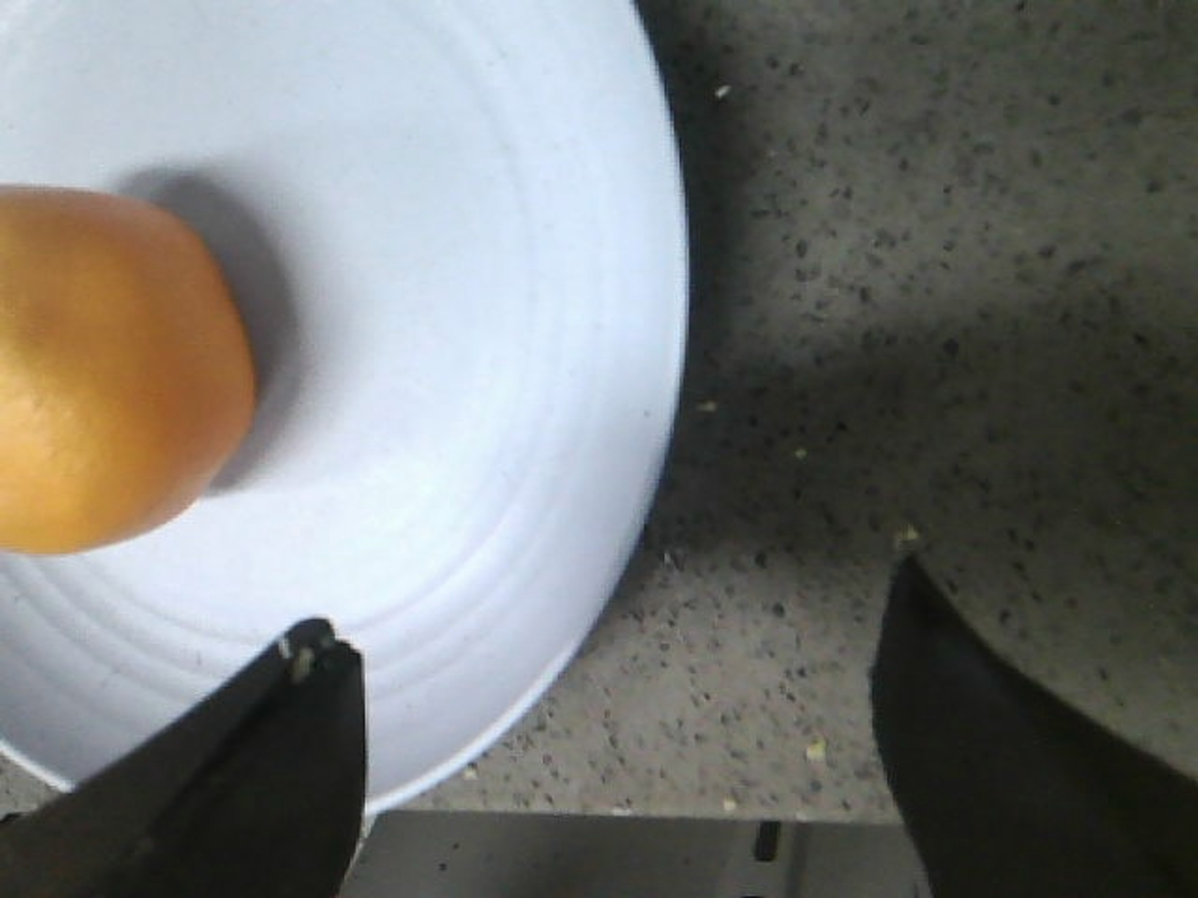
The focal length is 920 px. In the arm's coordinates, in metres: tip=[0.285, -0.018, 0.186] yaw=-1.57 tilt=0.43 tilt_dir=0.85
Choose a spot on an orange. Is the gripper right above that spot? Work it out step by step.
Orange: at (126, 365)
Where the gripper would land: (738, 549)
Gap right in the image ≈ -0.100 m
Gap up in the image ≈ 0.041 m
Image right, in the arm's axes = (cos(yaw), sin(yaw)) = (cos(-1.57), sin(-1.57)) = (0.001, -1.000)
Image up, in the arm's axes = (-sin(yaw), cos(yaw)) = (1.000, 0.001)
Move = gap right × image right + gap up × image up = -0.100 × (0.001, -1.000) + 0.041 × (1.000, 0.001) = (0.041, 0.100) m
New position = tip + move = (0.285, -0.018) + (0.041, 0.100) = (0.326, 0.082) m
Length of the move = √(0.041² + 0.100²) = 0.108 m
Lined up (within 0.02 m)? 0.108 ≥ 0.02, so no
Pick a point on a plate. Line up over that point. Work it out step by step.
Plate: at (431, 191)
Where the gripper would land: (738, 549)
Gap right in the image ≈ -0.063 m
Gap up in the image ≈ 0.076 m
Image right, in the arm's axes = (cos(yaw), sin(yaw)) = (cos(-1.57), sin(-1.57)) = (0.001, -1.000)
Image up, in the arm's axes = (-sin(yaw), cos(yaw)) = (1.000, 0.001)
Move = gap right × image right + gap up × image up = -0.063 × (0.001, -1.000) + 0.076 × (1.000, 0.001) = (0.076, 0.063) m
New position = tip + move = (0.285, -0.018) + (0.076, 0.063) = (0.361, 0.045) m
Length of the move = √(0.076² + 0.063²) = 0.099 m
Already lined up (within 0.02 m)? 0.099 ≥ 0.02, so no
